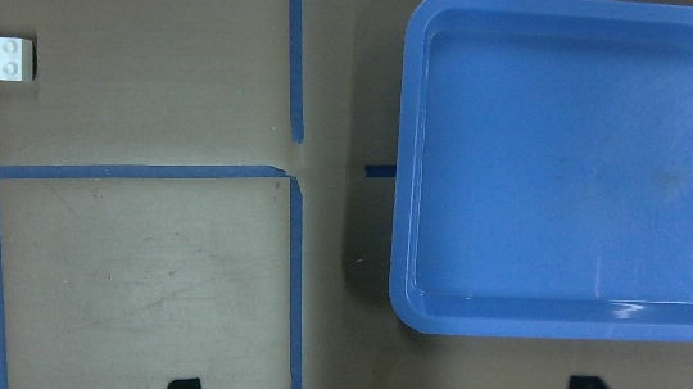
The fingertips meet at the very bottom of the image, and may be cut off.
[request] Operator question: is the tray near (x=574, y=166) to the gripper's left in this view? Return a boolean.
[reply] False
[request] What's the spacing between the jaw tips and the block?
[reply] 42.6 cm
[request] How far ahead of the fingertips, along the gripper's axis, is the tray?
[reply] 33.6 cm
[request] wrist camera vertical offset from the gripper axis to the tray
[reply] Up: 2.4 cm
